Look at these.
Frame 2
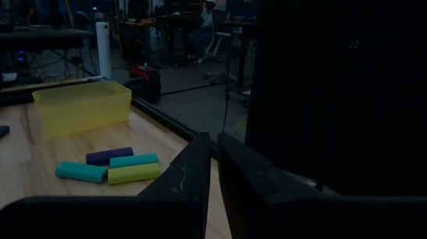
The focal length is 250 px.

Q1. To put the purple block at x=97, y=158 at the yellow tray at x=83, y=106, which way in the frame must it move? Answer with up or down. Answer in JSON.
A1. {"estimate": "up"}

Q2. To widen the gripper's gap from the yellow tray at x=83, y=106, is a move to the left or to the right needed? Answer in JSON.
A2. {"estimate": "right"}

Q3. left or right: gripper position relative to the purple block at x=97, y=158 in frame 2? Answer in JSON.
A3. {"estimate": "right"}

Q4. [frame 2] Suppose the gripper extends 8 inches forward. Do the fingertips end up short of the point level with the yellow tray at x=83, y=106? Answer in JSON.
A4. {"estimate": true}

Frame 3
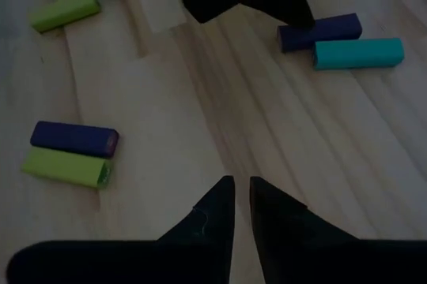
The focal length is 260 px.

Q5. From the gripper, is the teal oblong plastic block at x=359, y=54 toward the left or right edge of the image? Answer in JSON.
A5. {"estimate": "right"}

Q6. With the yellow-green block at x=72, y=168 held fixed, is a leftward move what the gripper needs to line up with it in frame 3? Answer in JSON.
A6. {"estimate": true}

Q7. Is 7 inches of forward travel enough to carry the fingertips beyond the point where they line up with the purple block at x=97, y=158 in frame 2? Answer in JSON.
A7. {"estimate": false}

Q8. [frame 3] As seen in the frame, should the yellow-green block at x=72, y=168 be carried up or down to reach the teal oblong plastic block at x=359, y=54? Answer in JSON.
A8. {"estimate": "up"}

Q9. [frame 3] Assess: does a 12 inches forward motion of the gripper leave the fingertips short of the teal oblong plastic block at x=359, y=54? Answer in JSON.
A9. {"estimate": false}

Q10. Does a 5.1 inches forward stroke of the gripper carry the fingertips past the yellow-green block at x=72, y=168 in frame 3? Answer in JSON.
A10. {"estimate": true}

